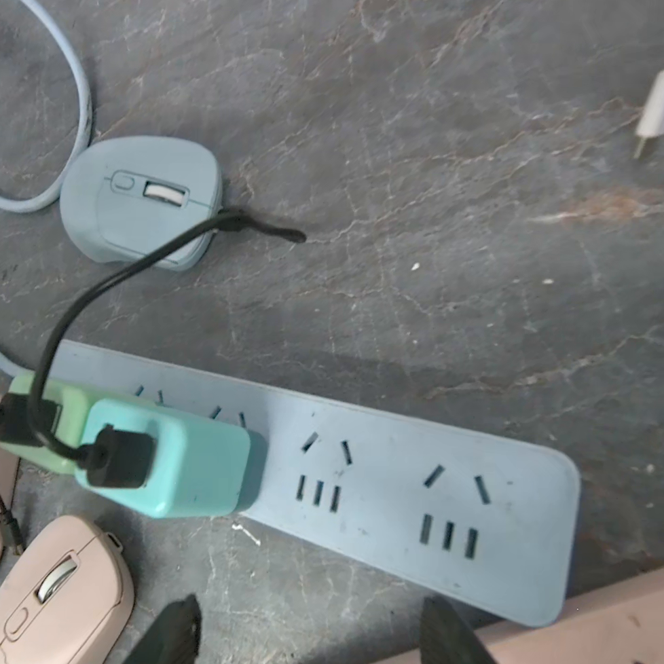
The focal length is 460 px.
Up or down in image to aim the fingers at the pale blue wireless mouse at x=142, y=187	up
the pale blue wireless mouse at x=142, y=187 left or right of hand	left
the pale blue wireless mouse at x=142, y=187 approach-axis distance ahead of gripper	16.0 cm
